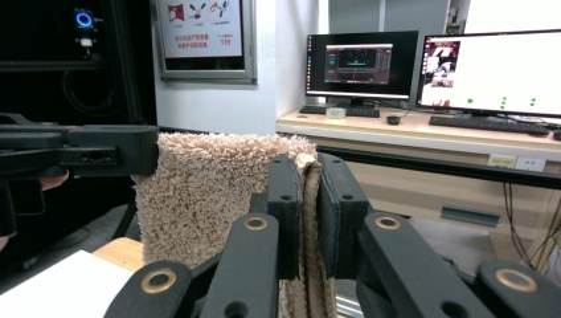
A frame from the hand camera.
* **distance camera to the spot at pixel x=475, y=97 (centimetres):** 138
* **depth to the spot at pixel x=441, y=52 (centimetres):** 140
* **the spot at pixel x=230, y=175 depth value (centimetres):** 14
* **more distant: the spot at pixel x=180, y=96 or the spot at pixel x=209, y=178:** spot at pixel x=180, y=96
